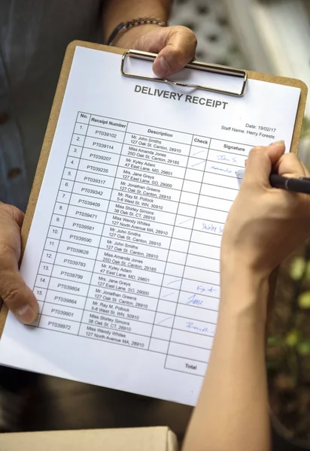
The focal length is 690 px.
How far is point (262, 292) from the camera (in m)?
0.590
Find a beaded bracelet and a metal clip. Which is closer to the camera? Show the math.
Beaded bracelet: pixel (132, 25), depth ≈ 73.2 cm
Metal clip: pixel (189, 65), depth ≈ 65.1 cm
Comparison: 65.1 < 73.2
Answer: metal clip
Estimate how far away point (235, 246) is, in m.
0.596
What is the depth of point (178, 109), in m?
0.647
